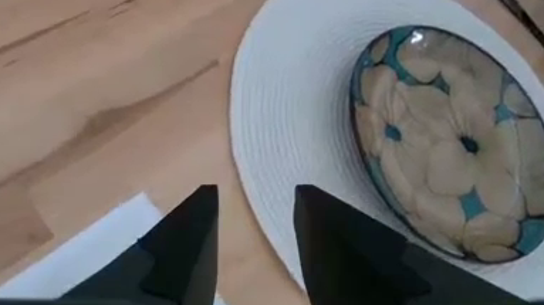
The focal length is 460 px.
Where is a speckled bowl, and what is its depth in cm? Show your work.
Pixel: (449, 129)
Opposite edges: (393, 30), (514, 258)
Span in pixels = sqrt((514 - 393)^2 + (258 - 30)^2) = 258 px
True span ≈ 21.4 cm
Distance = focal length * true span / span in pixels = 460 * 21.4 / 258 = 38.2 cm
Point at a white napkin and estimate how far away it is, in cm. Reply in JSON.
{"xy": [80, 254], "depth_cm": 28.4}
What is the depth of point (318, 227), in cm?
8.6
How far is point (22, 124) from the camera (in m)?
0.30
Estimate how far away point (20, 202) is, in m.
0.29
